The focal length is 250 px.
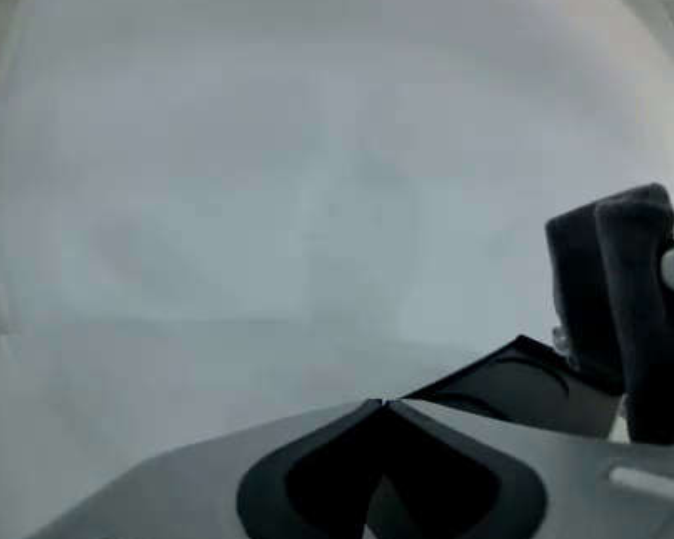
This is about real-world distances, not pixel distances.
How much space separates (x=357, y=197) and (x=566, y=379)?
39.0cm

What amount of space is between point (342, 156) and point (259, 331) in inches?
13.04

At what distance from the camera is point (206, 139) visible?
0.385 m

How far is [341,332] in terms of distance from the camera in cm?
46.5

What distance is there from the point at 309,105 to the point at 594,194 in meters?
0.729

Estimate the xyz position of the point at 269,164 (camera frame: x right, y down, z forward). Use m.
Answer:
(-0.114, -0.173, 0.404)

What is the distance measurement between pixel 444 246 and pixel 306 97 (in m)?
0.363

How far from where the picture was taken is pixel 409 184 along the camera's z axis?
42.8cm

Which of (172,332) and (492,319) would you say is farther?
(492,319)

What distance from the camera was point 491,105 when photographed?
0.403 m

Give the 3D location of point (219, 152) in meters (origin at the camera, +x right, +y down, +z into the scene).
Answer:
(-0.198, -0.193, 0.392)

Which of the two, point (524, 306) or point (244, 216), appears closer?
point (244, 216)

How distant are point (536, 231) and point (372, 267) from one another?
1.259 feet

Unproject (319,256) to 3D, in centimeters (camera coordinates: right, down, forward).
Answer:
(-3.1, -2.3, 44.1)

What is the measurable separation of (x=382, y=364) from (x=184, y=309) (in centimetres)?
36.9

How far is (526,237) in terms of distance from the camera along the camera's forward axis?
455mm

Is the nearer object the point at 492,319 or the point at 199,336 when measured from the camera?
the point at 199,336

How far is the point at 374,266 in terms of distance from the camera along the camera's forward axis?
1.481 ft

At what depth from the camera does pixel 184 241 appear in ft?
1.363

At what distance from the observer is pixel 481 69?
1.263ft

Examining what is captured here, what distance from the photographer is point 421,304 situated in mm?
470
